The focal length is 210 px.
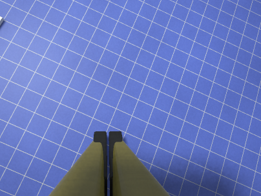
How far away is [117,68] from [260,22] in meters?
0.100

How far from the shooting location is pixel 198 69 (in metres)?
0.125

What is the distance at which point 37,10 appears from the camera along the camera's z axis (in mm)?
106

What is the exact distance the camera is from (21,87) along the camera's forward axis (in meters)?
0.100

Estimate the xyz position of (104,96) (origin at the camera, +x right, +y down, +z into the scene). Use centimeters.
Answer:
(-1.4, -0.1, 11.0)

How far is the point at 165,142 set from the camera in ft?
0.380

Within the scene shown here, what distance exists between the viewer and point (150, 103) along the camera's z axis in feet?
0.381

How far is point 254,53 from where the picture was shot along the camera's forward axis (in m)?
0.136

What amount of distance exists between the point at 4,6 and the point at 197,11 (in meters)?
0.113

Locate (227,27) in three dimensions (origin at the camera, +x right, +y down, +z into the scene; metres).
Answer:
(0.060, -0.044, 0.134)

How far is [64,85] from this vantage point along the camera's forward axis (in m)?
0.105

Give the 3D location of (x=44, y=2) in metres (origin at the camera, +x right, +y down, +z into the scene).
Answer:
(-0.048, -0.053, 0.107)

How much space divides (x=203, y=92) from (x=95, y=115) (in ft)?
0.206

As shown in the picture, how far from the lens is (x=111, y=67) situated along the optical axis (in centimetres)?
11.3

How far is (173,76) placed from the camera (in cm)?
12.1
